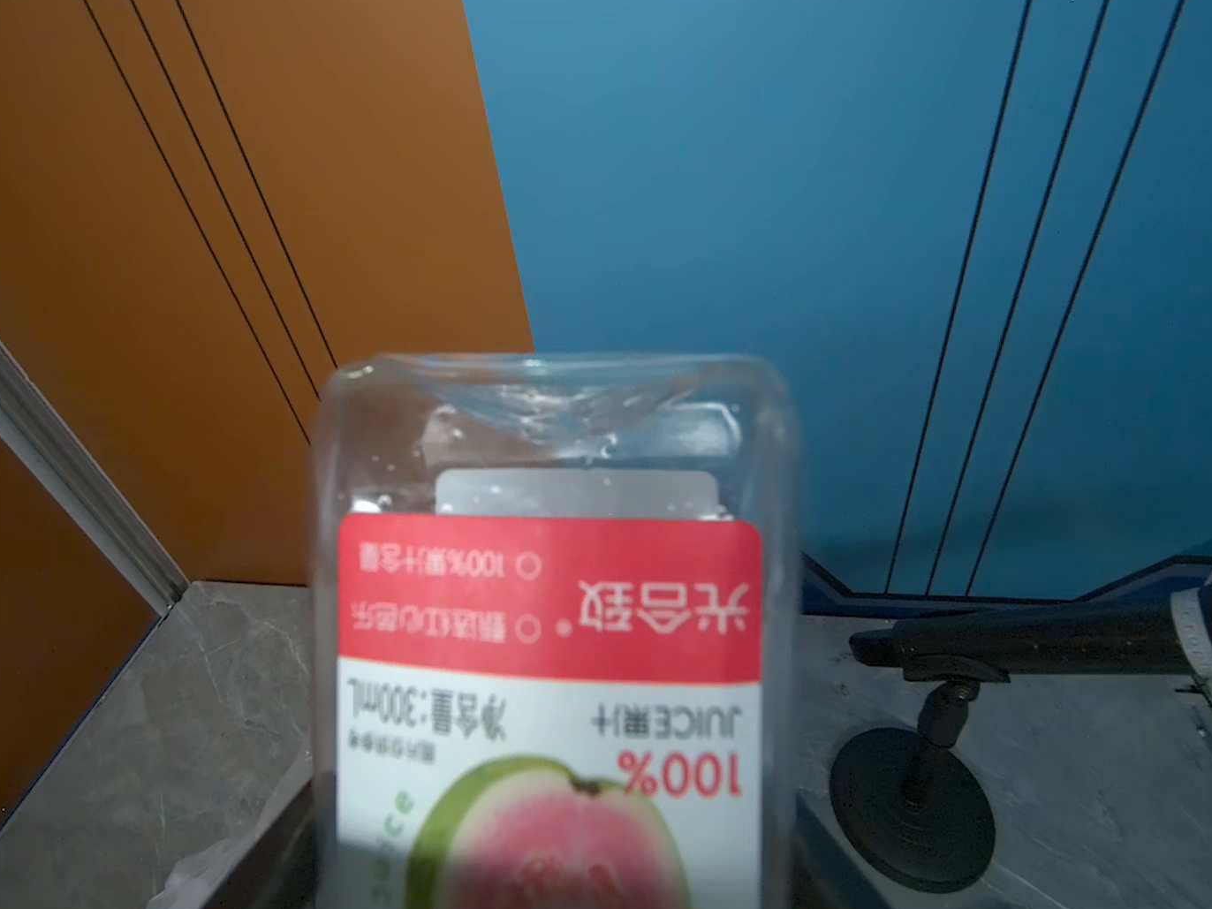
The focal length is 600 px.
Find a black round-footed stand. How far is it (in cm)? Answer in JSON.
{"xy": [911, 809], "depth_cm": 47.0}
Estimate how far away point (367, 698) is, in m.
0.073
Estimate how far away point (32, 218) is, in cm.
54.3
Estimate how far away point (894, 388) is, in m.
0.481
